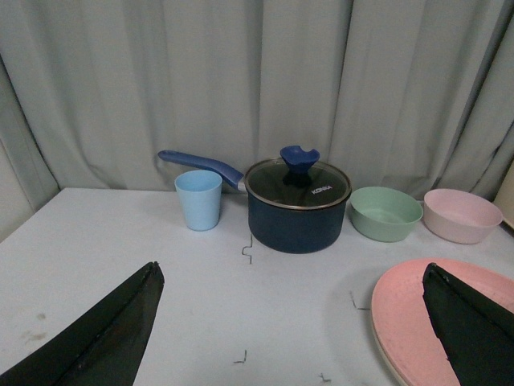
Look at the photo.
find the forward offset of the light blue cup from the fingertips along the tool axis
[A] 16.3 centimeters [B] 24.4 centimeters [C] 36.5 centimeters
[C] 36.5 centimeters
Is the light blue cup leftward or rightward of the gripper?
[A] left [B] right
[A] left
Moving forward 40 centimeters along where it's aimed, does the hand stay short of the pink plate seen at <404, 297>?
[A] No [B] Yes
[A] No
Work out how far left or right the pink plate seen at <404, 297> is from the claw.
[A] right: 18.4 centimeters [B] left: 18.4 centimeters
[A] right: 18.4 centimeters
